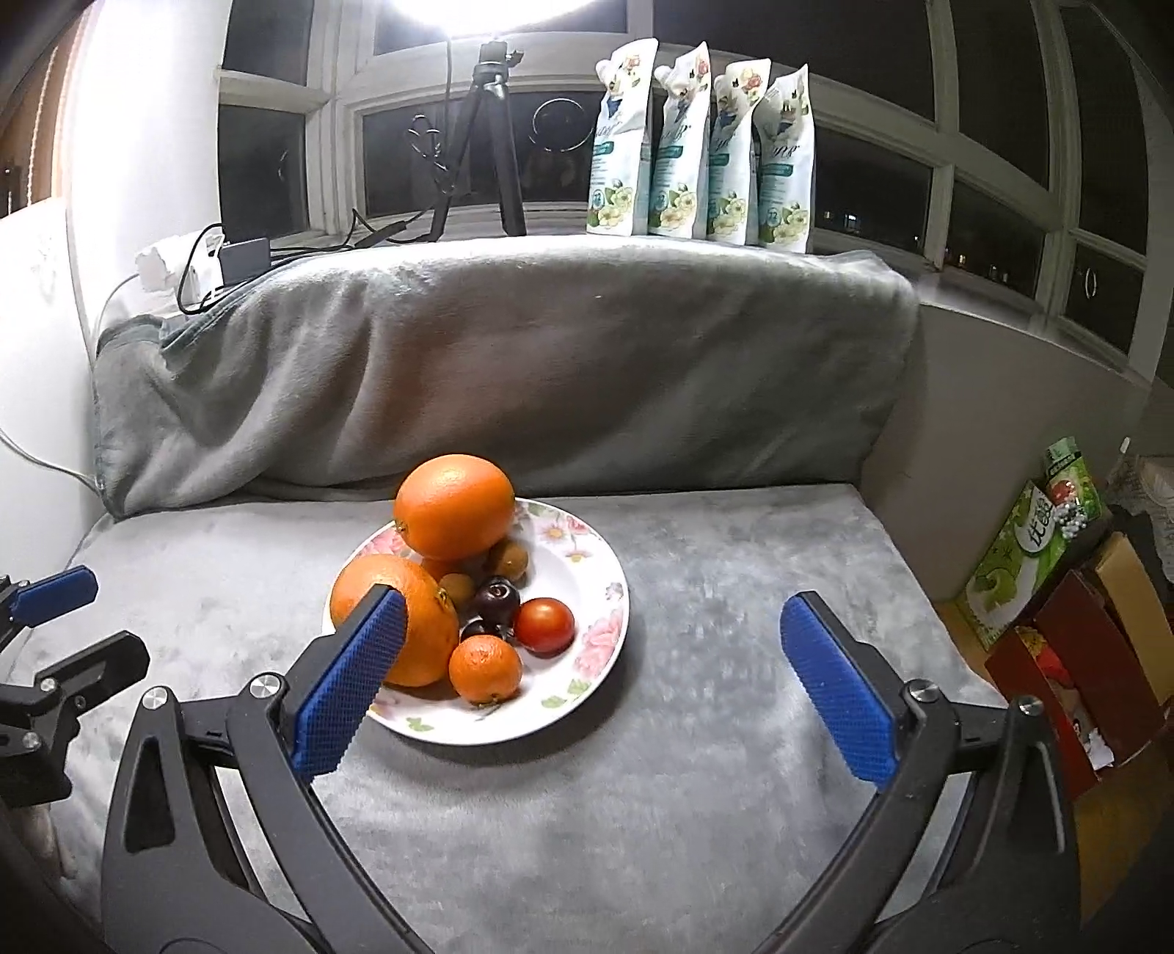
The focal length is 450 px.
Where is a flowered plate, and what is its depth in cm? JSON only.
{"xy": [594, 587], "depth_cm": 25.7}
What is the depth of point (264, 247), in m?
0.343
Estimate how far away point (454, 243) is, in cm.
28.7
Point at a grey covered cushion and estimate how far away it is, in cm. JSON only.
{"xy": [513, 366], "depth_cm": 30.4}
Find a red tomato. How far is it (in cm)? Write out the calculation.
Position in the image: (542, 626)
Edges: (516, 616), (574, 638)
Apparent size = √((574 - 516)² + (638 - 616)²) = 62 px
True size ≈ 3.3 cm
Distance from the camera = focal length × true size / apparent size = 450 × 3.3 / 62 = 24.0 cm
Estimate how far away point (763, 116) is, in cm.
36.9
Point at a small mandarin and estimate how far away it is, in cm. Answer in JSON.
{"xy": [486, 668], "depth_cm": 19.5}
